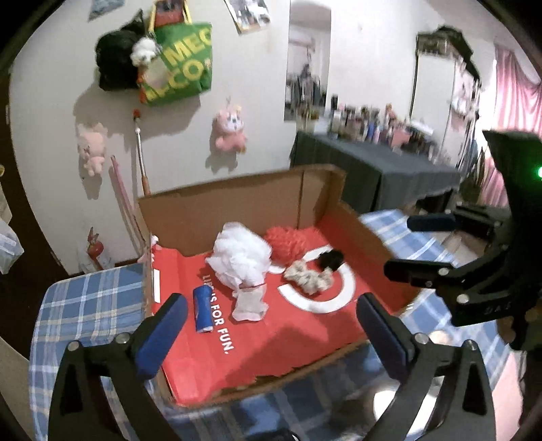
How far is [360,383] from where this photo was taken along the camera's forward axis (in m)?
0.205

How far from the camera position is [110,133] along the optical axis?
2.403ft

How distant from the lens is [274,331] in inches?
10.52

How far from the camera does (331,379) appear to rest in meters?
0.211

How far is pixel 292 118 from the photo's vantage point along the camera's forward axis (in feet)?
3.673

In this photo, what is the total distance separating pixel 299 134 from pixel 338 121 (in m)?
0.253

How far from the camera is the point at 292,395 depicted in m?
0.194

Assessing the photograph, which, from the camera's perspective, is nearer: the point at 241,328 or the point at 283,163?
the point at 241,328

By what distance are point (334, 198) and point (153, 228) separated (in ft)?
1.135

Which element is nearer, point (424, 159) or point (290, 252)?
point (290, 252)

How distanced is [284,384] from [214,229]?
27.1cm

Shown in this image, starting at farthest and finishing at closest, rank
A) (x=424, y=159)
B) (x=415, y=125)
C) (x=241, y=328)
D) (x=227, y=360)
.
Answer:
(x=415, y=125) → (x=424, y=159) → (x=241, y=328) → (x=227, y=360)

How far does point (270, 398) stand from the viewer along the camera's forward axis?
189mm

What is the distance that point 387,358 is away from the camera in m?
0.068

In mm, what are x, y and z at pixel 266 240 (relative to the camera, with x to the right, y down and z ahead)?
(-8, 8, 364)

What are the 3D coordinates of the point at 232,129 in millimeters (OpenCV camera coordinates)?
(-196, -532, 939)

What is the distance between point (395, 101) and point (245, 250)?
188.2 cm

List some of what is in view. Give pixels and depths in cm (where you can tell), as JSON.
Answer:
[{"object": "blue roll", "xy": [202, 307], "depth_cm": 27.4}, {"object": "black scrunchie", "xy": [330, 259], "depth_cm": 34.7}, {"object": "red mesh puff", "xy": [289, 242]}, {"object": "white folded cloth", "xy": [250, 306], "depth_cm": 28.2}, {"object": "white mesh puff", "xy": [241, 256]}, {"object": "green bag", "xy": [182, 65]}]
